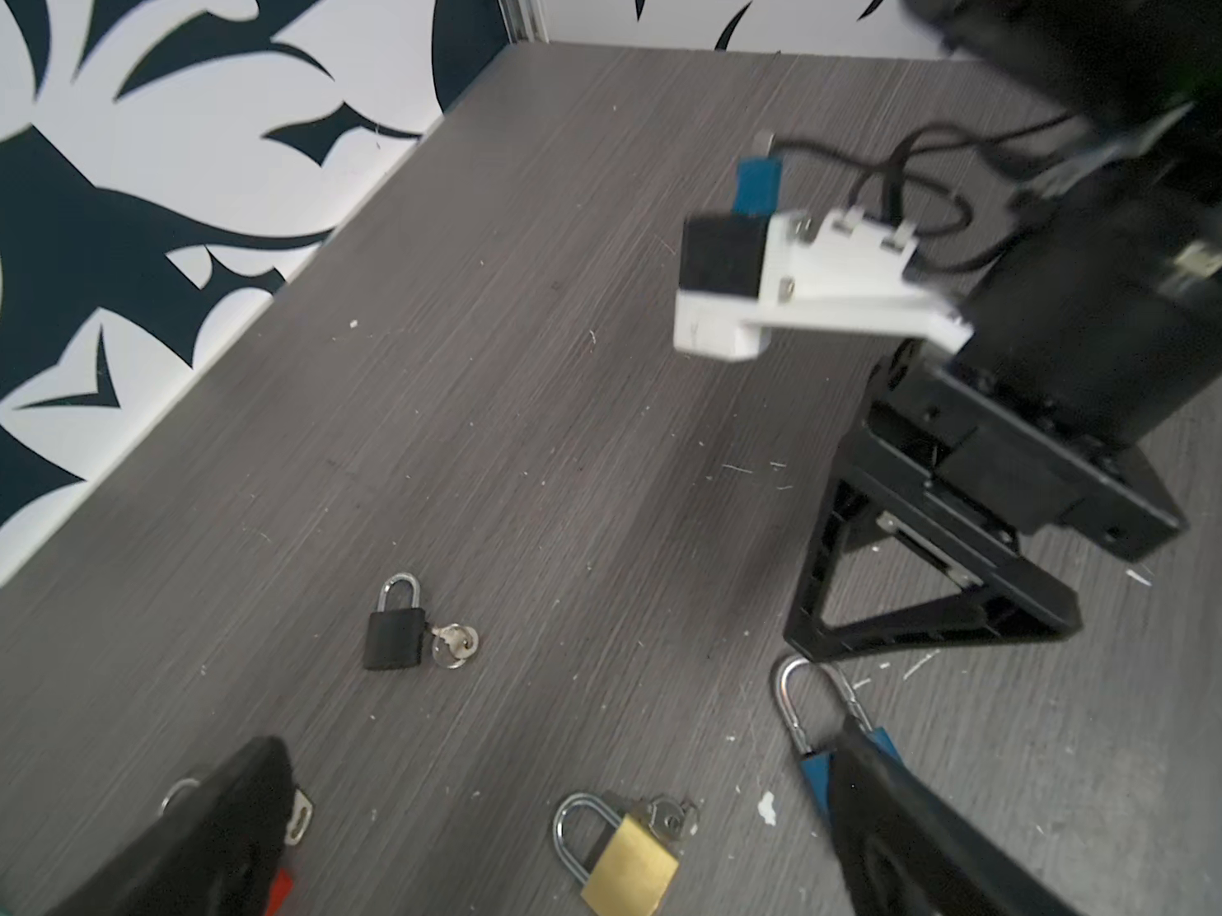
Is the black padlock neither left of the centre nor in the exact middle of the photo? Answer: No
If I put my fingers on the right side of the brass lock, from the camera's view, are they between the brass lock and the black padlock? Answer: No
